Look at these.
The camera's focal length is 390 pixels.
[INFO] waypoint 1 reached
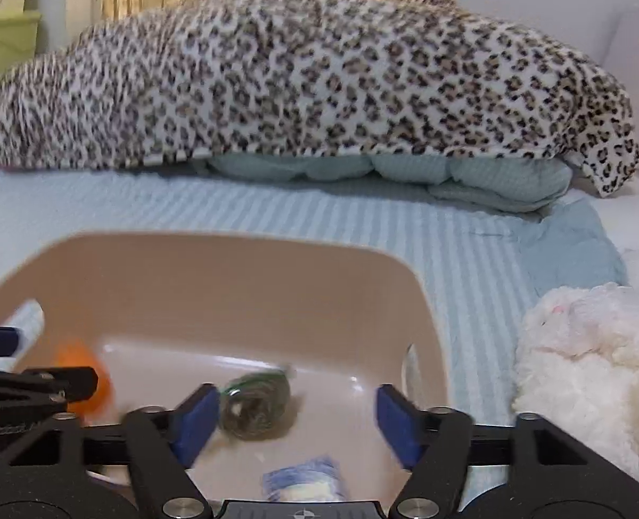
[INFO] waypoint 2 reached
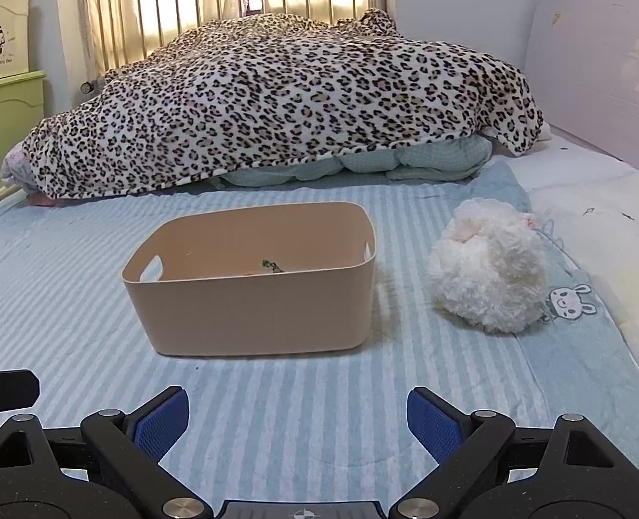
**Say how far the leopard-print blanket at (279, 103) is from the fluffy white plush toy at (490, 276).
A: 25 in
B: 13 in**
A: 25 in

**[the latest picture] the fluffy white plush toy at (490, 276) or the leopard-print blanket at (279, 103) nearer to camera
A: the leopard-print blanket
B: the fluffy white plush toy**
B: the fluffy white plush toy

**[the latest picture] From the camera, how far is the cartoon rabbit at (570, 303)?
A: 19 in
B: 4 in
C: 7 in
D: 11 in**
A: 19 in

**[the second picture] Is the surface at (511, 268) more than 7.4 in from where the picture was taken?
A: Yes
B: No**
A: Yes

